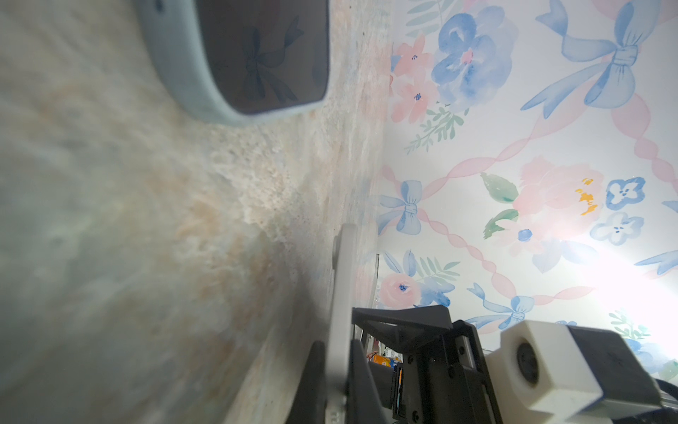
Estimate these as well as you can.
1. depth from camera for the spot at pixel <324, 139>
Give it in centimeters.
13.5 cm
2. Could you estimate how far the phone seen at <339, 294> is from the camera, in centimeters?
9.0 cm
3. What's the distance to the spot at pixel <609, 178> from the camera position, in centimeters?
45.1 cm
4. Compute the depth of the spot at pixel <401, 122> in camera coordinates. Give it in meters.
0.523 m
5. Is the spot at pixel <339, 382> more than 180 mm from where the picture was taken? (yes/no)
no
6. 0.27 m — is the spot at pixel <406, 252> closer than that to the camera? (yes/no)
no
